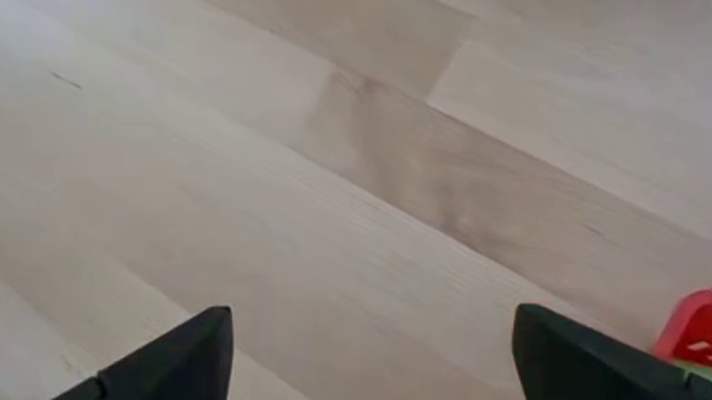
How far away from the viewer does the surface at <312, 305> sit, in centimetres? It's about 24.7 cm away.
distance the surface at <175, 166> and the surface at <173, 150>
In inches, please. About 0.4 in.
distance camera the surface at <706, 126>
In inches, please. Close to 8.9 in.
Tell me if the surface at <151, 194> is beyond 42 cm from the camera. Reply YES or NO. NO
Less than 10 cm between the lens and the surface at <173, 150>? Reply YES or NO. NO
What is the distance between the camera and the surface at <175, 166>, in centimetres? 27.9 cm from the camera.
